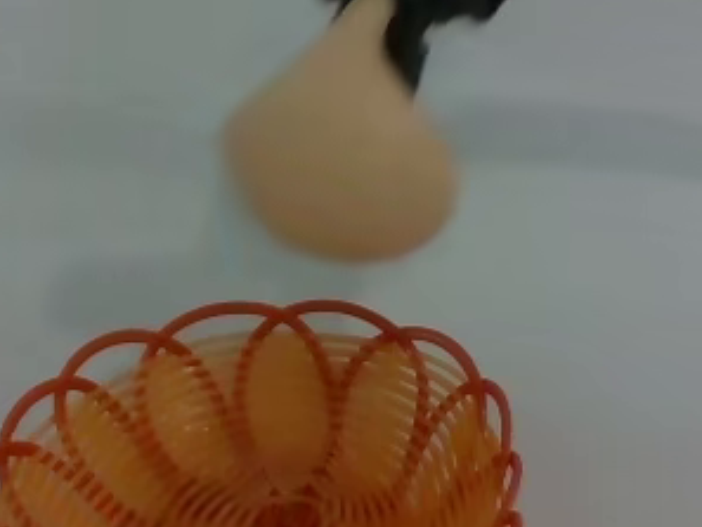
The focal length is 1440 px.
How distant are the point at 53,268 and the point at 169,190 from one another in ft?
0.230

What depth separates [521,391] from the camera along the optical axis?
448 millimetres

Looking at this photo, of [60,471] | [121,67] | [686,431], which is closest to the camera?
[60,471]

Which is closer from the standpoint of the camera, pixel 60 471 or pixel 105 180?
pixel 60 471

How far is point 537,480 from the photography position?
0.411 meters

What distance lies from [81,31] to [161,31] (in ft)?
0.129

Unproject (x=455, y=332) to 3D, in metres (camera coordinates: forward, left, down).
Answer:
(0.475, -0.034, 0.022)

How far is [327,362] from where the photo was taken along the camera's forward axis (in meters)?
0.399

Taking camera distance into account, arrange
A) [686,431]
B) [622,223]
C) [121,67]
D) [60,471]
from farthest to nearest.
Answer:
[121,67] > [622,223] > [686,431] > [60,471]

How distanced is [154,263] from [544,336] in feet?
0.452

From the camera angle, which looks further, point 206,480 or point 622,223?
point 622,223

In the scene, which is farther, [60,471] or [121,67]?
[121,67]

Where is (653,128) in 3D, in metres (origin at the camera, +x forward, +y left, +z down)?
(0.619, -0.127, -0.057)

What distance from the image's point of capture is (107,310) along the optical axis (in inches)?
18.81

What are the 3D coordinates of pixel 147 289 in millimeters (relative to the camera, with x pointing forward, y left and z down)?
(491, 70, 9)

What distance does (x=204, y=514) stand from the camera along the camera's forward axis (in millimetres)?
370

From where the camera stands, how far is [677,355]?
46.9 cm

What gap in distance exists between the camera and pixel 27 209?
1.761 ft

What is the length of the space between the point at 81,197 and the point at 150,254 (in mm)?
53

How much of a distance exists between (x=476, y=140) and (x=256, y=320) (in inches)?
8.34

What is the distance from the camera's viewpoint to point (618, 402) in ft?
1.457

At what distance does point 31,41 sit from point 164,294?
0.805 ft

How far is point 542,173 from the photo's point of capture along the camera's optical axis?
578 mm
